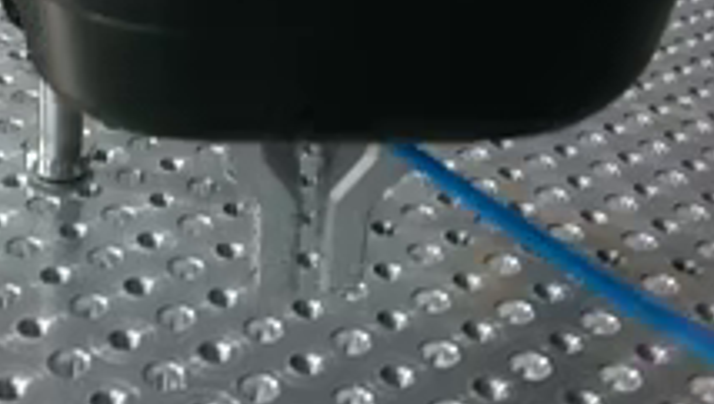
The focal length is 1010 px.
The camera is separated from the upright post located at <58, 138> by 0.262 m.
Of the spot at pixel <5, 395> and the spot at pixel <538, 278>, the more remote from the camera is the spot at pixel <538, 278>.
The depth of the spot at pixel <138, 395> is 0.203 m.
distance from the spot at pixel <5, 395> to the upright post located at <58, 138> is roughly 0.084 m
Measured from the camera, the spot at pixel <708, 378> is 0.242 m away.
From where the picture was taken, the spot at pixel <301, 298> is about 0.241 m away.
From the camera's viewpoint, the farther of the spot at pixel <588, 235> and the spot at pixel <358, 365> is the spot at pixel <588, 235>.
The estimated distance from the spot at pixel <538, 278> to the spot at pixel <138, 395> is 0.112 m.
